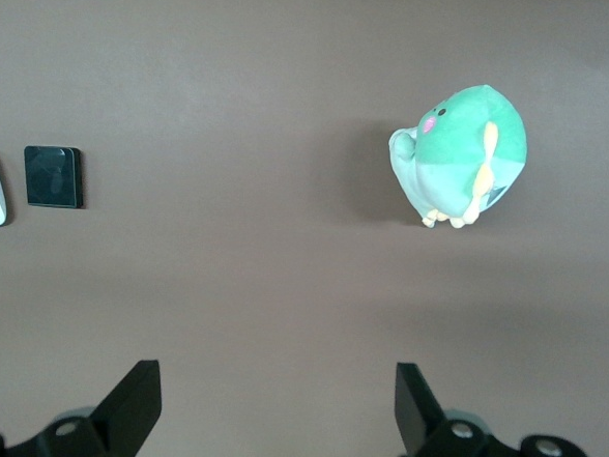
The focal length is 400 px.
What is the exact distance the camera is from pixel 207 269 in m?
0.583

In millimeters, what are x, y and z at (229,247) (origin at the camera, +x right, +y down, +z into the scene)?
(-107, 27, 576)

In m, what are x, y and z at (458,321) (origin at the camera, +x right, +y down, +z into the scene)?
(0.220, 0.134, 0.571)

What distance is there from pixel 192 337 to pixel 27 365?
27.3cm

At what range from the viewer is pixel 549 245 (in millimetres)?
544

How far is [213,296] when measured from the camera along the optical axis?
1.935 feet

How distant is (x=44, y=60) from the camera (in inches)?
21.58

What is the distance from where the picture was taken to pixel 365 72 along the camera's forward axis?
1.717ft

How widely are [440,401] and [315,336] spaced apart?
21.1 centimetres

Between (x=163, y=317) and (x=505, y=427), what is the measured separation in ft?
1.765

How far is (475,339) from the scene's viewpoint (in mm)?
573

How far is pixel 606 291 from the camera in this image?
549mm

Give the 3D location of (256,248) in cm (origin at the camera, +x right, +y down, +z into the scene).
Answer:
(-6.8, 2.8, 57.3)

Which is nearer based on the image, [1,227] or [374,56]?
[374,56]

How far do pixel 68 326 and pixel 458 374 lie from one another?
59.1 cm

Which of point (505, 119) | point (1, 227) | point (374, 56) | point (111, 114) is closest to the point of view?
point (505, 119)

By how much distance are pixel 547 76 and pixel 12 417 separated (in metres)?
0.941

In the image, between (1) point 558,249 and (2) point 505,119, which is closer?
(2) point 505,119

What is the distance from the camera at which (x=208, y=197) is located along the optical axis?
1.854 ft

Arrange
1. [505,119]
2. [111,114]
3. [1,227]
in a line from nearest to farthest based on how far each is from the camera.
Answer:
[505,119] < [111,114] < [1,227]

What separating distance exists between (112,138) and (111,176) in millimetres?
54

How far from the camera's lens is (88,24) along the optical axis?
0.536 metres

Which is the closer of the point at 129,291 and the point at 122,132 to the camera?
the point at 122,132
